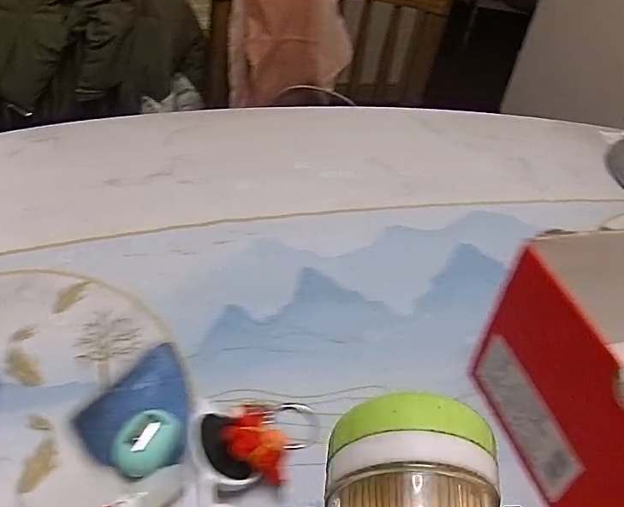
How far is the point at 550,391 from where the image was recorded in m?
0.33

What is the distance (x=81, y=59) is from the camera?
116.5 centimetres

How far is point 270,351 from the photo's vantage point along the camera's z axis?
404 mm

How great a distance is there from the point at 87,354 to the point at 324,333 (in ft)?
0.51

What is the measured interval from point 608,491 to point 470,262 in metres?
0.25

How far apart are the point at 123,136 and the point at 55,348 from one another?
0.26m

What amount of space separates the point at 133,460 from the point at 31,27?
1.06 meters

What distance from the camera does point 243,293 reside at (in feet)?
1.45

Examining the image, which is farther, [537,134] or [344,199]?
[537,134]

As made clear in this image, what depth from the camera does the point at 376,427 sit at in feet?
0.47

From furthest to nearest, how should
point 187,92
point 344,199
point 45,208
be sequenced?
point 187,92, point 344,199, point 45,208

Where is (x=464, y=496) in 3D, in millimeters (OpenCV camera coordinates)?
(32, 52, 129)

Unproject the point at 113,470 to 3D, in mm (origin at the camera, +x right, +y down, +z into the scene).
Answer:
(-111, 113, 325)

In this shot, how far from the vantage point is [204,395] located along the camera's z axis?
37.1cm

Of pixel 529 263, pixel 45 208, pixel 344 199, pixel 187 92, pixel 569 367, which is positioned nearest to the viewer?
pixel 569 367

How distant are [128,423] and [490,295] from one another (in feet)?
0.92

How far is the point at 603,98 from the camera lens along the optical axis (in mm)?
1051

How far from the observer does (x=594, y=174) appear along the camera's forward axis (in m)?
0.67

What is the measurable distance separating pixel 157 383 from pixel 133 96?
96.2 cm

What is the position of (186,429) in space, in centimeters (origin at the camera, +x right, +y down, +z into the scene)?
(-7.3, 9.7, 35.0)

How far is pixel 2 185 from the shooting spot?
513 millimetres

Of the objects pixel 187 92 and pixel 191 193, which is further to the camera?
pixel 187 92

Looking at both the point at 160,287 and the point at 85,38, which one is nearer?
the point at 160,287
